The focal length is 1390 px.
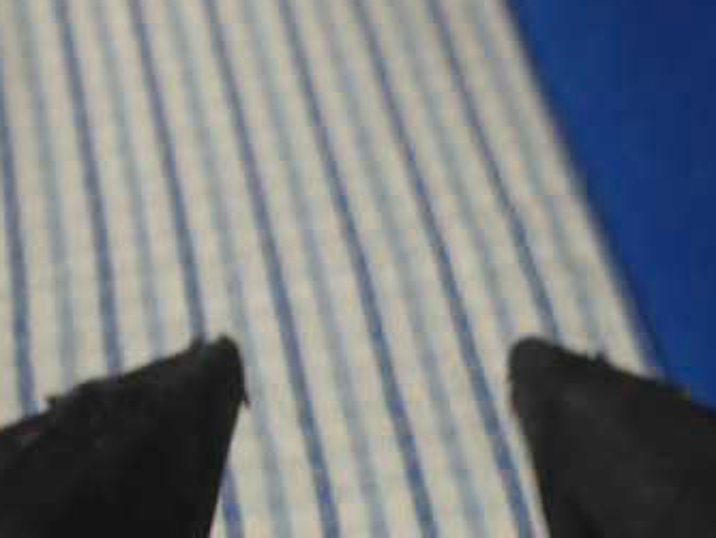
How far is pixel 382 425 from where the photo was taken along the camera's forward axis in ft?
1.334

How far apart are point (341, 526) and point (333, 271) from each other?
0.286 feet

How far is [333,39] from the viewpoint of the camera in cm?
49.6

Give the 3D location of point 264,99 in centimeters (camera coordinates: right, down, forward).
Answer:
(-3.2, -5.8, 47.9)

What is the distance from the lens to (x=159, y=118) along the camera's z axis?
473mm

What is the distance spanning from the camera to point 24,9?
1.643ft

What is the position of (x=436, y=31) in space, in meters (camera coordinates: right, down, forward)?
(0.028, -0.085, 0.500)

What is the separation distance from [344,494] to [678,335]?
4.59 inches

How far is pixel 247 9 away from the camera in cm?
50.4

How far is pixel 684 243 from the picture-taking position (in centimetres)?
44.9

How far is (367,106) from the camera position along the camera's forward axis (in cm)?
47.8

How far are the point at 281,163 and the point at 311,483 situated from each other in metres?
0.118

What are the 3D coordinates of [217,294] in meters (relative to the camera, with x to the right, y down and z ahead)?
(-0.043, 0.008, 0.432)

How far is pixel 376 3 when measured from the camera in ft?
1.666

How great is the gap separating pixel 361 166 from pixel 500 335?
0.257ft

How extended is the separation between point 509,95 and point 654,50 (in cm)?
5.9

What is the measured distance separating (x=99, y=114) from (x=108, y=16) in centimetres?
4.6

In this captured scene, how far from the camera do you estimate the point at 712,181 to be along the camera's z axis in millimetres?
464
